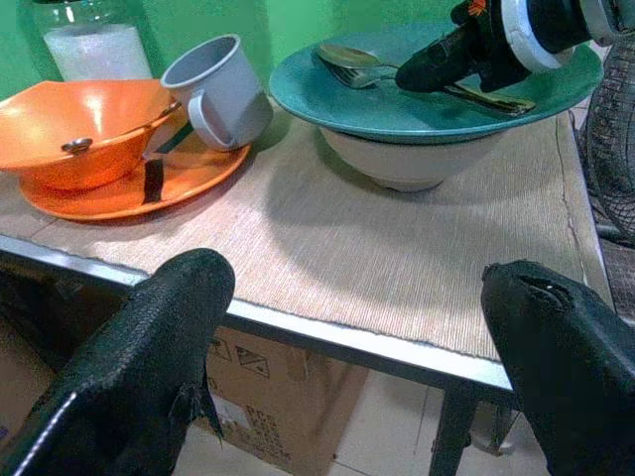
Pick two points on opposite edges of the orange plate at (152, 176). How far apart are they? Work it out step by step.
Physical size: about 17.1 cm
Endpoints: (37, 208), (248, 151)
Apparent size = sqrt((248 - 37)^2 + (208 - 151)^2) = 219 px
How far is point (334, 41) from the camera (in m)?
0.35
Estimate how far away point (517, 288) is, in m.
0.08
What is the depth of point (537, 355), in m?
0.07
